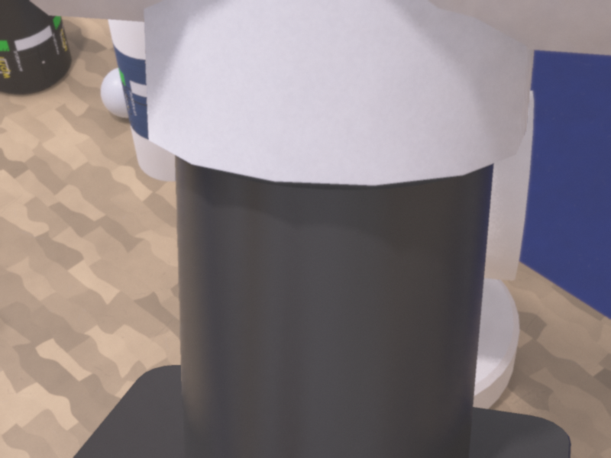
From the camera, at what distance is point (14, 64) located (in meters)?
0.851

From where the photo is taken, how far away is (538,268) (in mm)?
1856

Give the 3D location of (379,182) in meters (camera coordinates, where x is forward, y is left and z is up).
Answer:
(0.186, -0.013, 0.008)

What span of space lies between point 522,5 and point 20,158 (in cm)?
70.0

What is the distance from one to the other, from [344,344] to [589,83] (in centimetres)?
208.3

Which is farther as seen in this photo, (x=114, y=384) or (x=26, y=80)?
(x=26, y=80)

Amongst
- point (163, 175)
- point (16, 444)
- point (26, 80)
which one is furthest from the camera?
point (26, 80)

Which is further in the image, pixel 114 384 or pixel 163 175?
pixel 163 175

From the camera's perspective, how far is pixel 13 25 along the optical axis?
82.5 centimetres

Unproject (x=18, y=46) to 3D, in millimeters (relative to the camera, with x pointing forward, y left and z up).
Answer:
(839, 224, 142)

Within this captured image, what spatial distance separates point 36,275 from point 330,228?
1.916 feet

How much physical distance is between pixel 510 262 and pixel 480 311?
0.321m

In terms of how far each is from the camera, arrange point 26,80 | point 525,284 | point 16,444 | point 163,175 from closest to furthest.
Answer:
point 16,444 → point 525,284 → point 163,175 → point 26,80

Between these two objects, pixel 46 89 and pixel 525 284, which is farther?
pixel 46 89

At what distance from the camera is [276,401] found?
0.210 m

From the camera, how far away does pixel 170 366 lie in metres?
0.286

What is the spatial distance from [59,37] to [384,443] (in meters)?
0.713

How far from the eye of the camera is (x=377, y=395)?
20.9cm

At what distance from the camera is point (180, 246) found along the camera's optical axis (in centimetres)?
22.1

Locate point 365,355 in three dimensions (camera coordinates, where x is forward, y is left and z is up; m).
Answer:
(0.205, -0.011, -0.024)

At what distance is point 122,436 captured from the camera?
0.835 ft

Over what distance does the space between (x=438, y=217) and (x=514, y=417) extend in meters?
0.086

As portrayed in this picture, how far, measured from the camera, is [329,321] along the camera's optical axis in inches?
7.94
